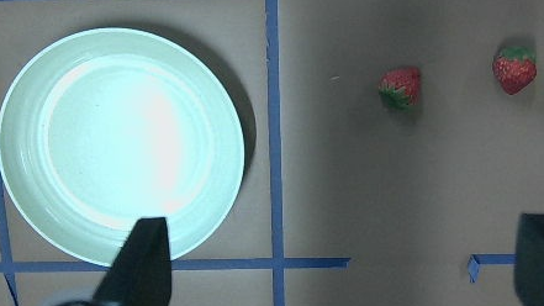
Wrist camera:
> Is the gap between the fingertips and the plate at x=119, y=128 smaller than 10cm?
Nope
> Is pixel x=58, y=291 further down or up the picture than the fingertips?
Pixel x=58, y=291 is further down in the picture.
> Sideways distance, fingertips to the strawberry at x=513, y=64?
Roughly 14.4cm to the right for the strawberry at x=513, y=64.
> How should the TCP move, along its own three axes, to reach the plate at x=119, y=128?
Measured from the fingertips in gripper coordinates, the plate at x=119, y=128 lies 16.7cm to the left, 5.6cm down and 30.5cm forward.
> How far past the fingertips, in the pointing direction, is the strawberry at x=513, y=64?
Approximately 28.8cm.
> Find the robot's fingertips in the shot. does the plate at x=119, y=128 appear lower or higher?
In the shot, the plate at x=119, y=128 appears higher than the robot's fingertips.
